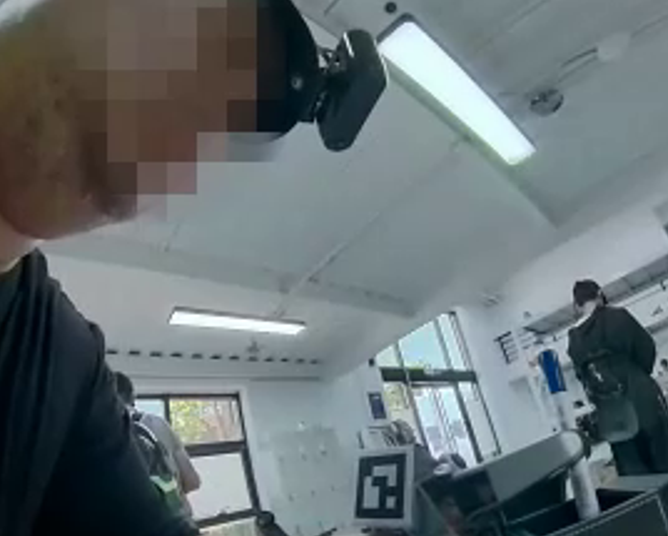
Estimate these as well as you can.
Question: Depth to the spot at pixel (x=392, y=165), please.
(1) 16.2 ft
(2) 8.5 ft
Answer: (2) 8.5 ft

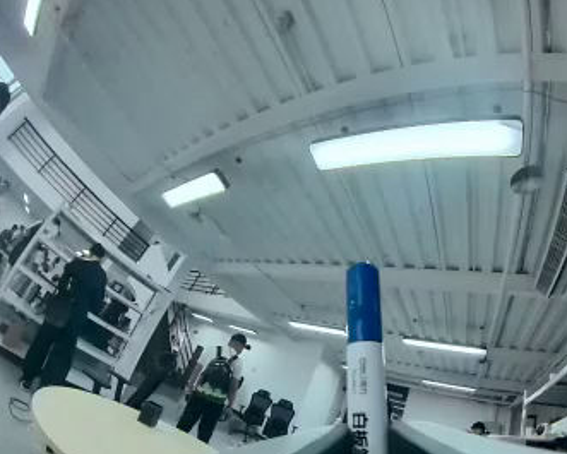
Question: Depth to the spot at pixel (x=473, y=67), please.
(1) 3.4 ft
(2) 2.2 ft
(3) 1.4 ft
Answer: (1) 3.4 ft

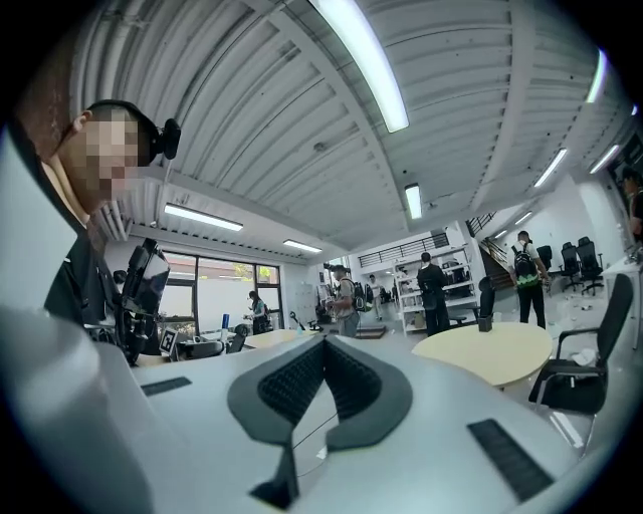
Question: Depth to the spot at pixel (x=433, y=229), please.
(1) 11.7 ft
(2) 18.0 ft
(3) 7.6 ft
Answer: (1) 11.7 ft

